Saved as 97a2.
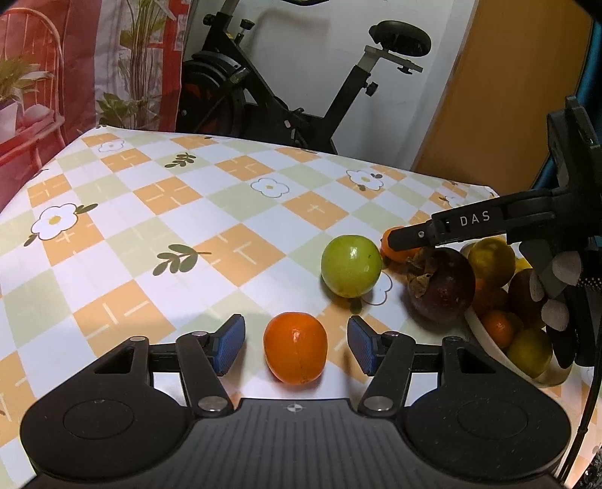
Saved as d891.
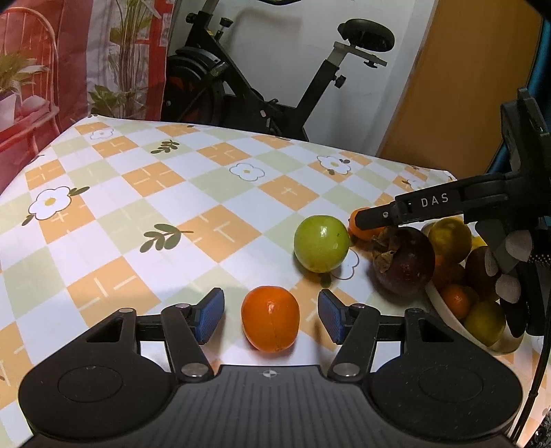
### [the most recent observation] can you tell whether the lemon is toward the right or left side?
right

